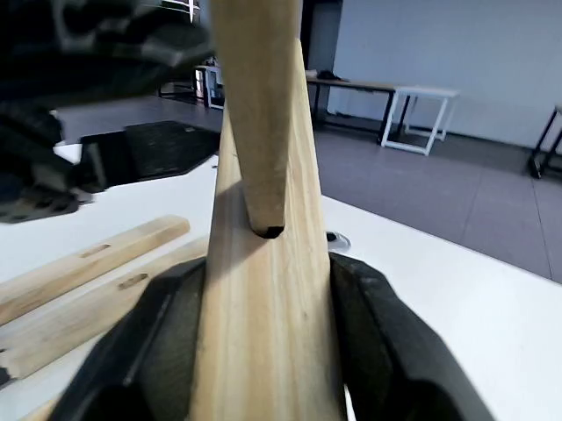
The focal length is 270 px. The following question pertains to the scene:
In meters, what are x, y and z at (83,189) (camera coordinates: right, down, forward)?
(-0.101, -0.022, 0.139)

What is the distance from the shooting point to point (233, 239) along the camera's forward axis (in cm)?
9.0

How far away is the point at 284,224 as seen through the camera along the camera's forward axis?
8.7cm

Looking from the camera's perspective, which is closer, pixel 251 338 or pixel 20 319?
pixel 251 338

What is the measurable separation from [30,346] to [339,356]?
254mm

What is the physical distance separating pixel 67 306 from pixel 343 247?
30.6cm

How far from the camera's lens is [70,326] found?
22.1 cm

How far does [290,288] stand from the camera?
0.081 metres

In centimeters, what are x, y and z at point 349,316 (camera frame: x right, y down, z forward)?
(1.9, 2.3, 7.0)

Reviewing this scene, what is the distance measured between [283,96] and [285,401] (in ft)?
0.232

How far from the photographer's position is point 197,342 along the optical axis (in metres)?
0.074

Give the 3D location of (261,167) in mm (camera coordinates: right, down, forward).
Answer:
(-4, -14, 62)

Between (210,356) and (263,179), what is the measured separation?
50mm

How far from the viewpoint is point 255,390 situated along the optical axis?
6.8 centimetres

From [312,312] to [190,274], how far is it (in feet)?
0.119

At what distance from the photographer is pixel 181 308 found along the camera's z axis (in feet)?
0.220

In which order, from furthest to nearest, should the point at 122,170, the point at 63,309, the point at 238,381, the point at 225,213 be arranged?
the point at 63,309 > the point at 122,170 > the point at 225,213 > the point at 238,381

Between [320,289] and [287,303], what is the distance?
1.1 centimetres

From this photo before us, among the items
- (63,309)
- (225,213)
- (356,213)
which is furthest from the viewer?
(356,213)

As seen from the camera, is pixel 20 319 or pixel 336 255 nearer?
pixel 336 255

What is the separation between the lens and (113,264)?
293 millimetres

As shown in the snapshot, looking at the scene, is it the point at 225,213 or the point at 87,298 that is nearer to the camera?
the point at 225,213

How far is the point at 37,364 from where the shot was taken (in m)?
0.196
